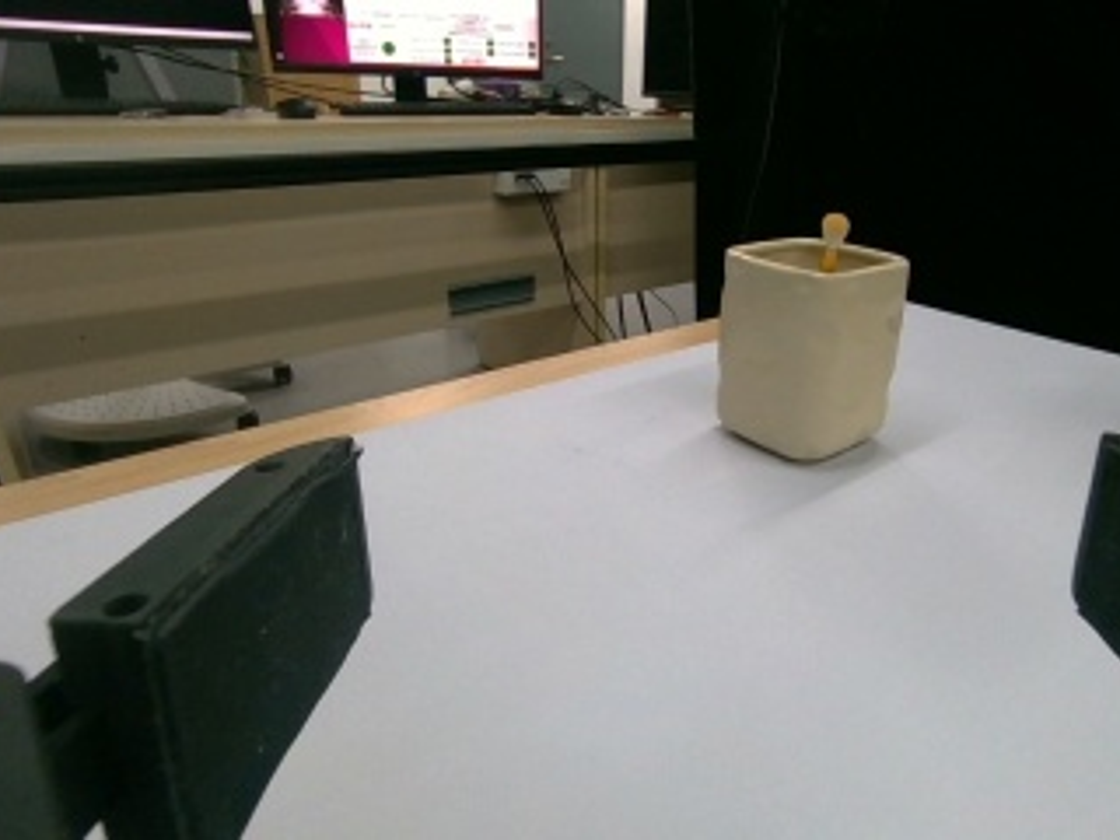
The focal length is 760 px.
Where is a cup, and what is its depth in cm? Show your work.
Pixel: (810, 323)
Opposite edges: (717, 341), (895, 358)
Size in the image = sqrt((895 - 717)^2 + (358 - 341)^2) = 179 px
Physical size: about 9.8 cm
Distance = focal length * physical size / size in the image = 760 * 9.8 / 179 = 41.6 cm
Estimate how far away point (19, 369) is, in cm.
118.9
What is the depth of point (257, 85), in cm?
177.2
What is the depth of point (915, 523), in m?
0.368
